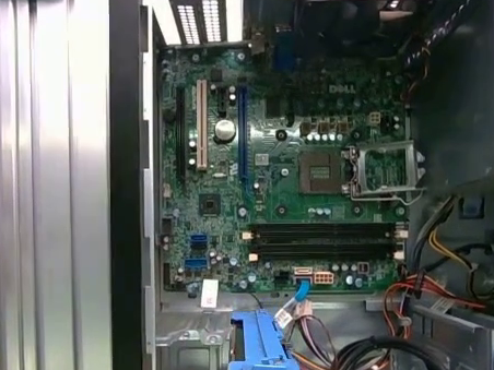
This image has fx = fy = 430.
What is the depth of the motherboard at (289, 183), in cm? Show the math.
Physical size ≈ 21.6 cm
Endpoints: (289, 71), (289, 288)
Size in the image = 288 - 71 = 217 px
Depth = focal length × physical size / size in the image = 430 × 21.6 / 217 = 42.8 cm
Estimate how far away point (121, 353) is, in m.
0.28
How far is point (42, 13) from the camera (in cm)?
44.8
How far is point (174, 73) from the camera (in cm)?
42.8
